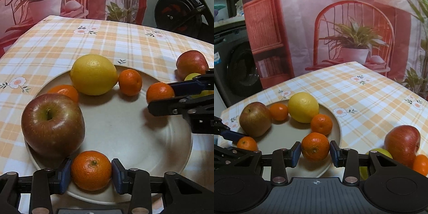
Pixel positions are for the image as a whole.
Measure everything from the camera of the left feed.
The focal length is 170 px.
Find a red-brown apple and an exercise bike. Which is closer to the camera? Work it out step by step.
Red-brown apple: at (52, 125), depth ≈ 13.9 cm
Exercise bike: at (196, 11), depth ≈ 87.9 cm
Compare the depths: 13.9 < 87.9
Closer to the camera: red-brown apple
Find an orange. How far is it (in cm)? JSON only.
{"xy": [91, 170], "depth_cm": 13.2}
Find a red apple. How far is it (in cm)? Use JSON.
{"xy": [192, 62], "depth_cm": 22.9}
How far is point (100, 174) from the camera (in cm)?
13.2
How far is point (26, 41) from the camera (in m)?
0.36
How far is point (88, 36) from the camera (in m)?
0.37
